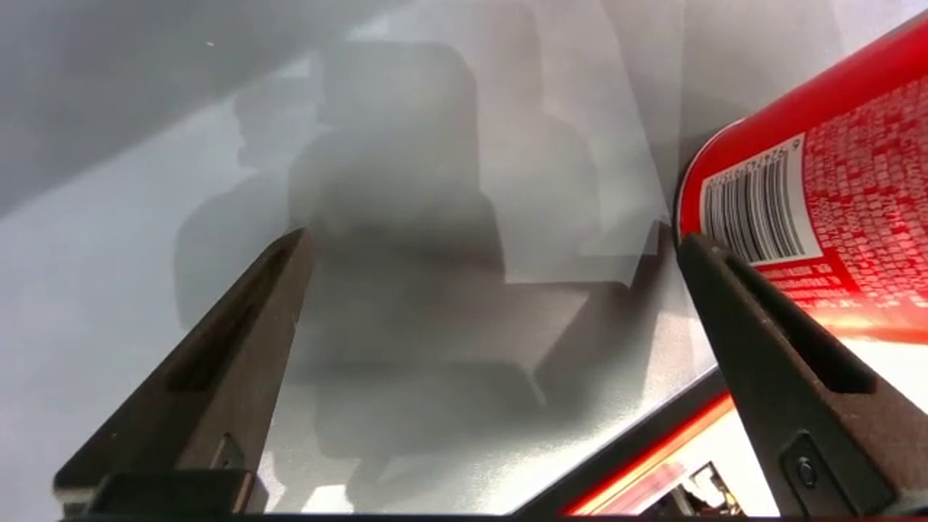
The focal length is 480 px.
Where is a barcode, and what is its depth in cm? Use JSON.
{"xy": [751, 209], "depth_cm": 11.4}
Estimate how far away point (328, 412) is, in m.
0.128
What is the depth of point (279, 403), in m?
0.127
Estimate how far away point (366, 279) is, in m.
0.133
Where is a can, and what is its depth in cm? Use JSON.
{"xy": [804, 187], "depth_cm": 9.9}
